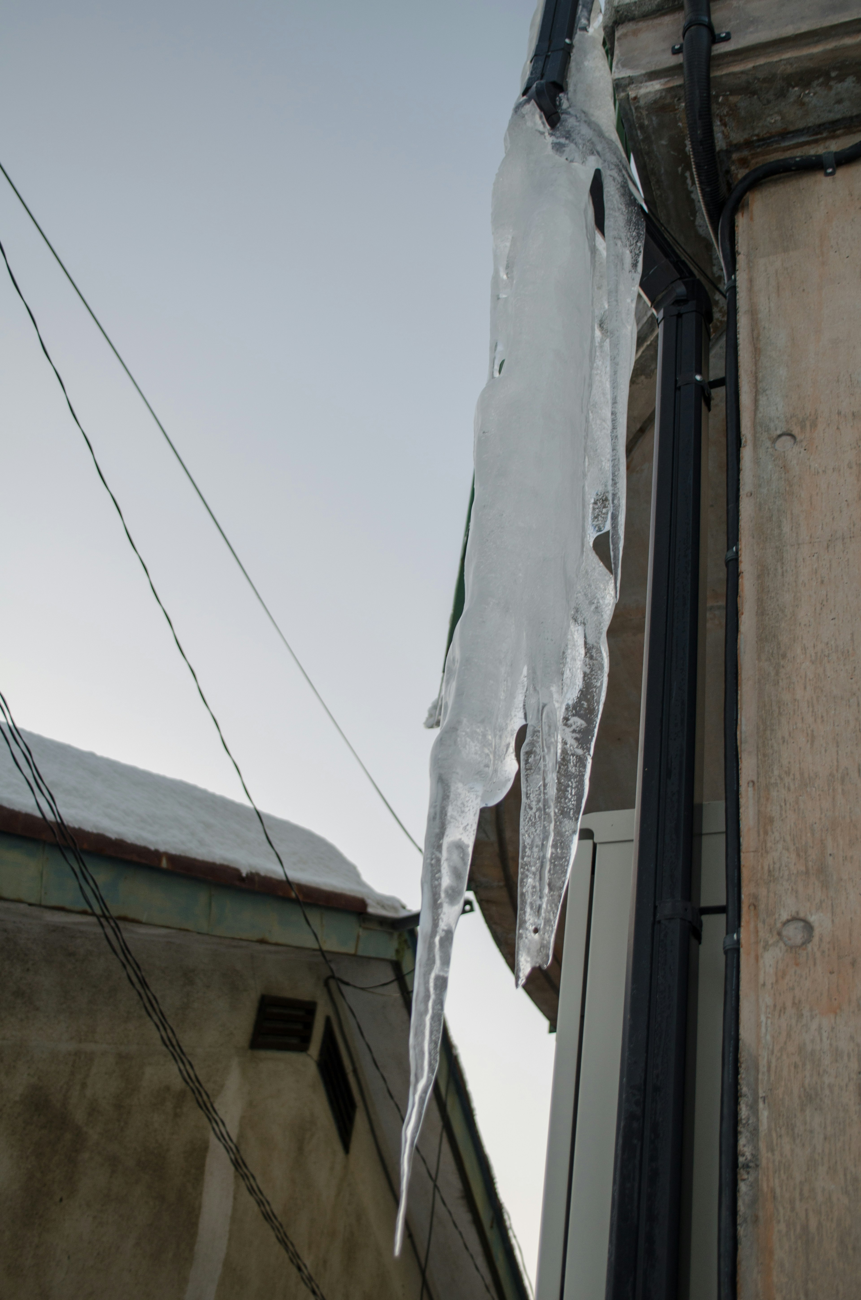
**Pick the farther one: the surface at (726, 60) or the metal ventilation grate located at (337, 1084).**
the metal ventilation grate located at (337, 1084)

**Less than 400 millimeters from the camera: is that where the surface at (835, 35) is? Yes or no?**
no

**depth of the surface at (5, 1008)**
2209 millimeters

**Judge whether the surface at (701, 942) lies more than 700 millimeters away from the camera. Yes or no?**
yes

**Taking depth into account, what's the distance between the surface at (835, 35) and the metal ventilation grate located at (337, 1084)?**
2665 millimeters

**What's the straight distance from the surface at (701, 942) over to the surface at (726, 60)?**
727 millimeters

